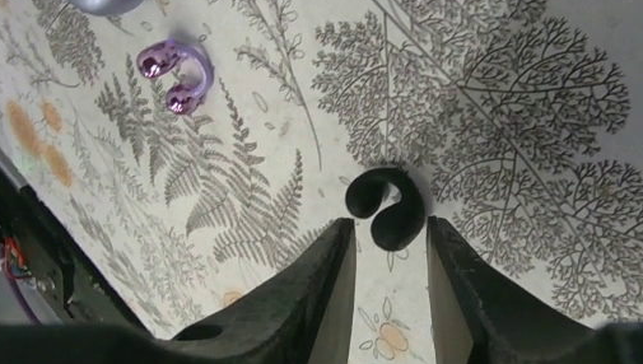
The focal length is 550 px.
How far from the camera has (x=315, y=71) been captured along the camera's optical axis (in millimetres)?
177

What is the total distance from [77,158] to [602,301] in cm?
30.2

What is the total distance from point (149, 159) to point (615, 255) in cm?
21.9

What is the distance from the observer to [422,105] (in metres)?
0.153

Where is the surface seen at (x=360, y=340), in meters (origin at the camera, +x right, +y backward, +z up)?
(0.016, -0.222, -0.063)

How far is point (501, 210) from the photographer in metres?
0.149

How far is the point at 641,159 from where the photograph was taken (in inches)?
4.60

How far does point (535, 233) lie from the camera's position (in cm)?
14.5

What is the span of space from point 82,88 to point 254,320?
0.254 metres

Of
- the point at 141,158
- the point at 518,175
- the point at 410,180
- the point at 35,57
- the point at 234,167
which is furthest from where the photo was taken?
the point at 35,57

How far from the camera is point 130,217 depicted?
32.6cm

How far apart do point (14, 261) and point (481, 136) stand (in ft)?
1.505

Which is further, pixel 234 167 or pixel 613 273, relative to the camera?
pixel 234 167

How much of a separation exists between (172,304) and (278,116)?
18.2 cm

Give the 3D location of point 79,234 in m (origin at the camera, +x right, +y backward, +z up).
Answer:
(-0.161, -0.395, -0.035)

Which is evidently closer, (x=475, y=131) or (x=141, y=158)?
(x=475, y=131)

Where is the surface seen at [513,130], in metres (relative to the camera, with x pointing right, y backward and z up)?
(0.049, -0.136, 0.013)

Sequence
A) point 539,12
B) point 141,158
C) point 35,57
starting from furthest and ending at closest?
point 35,57 → point 141,158 → point 539,12

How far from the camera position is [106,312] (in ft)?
1.401

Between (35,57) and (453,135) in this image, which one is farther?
(35,57)

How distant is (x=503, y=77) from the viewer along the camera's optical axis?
0.132m

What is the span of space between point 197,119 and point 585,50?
0.532ft

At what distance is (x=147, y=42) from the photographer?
0.239m
